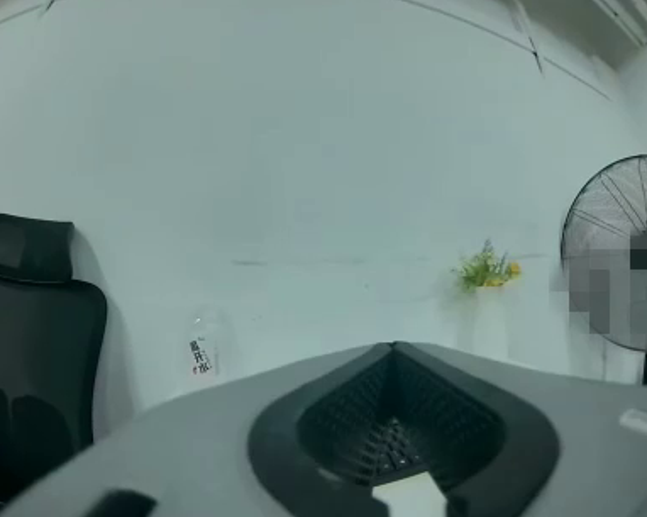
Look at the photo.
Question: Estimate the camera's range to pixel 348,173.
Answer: 65.0 centimetres

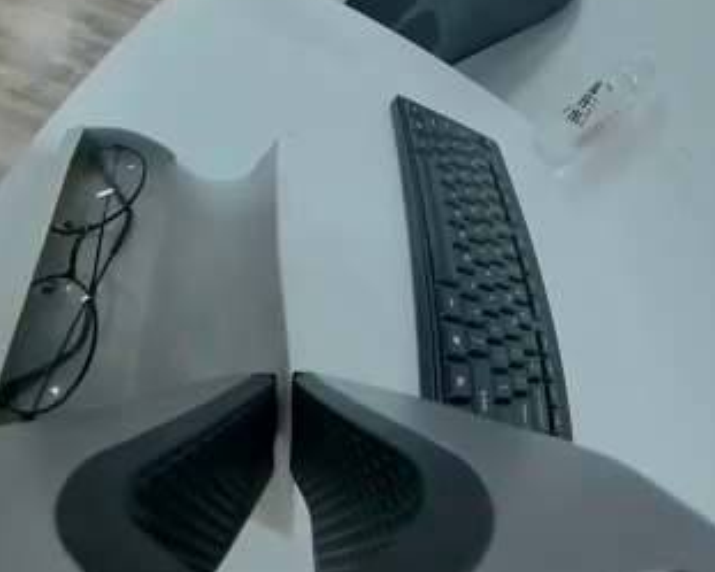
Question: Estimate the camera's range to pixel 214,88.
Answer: 20.1 centimetres

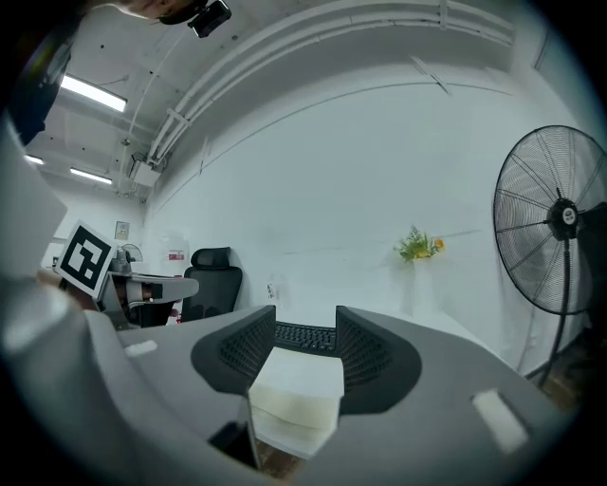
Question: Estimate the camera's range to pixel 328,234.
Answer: 70.3 centimetres

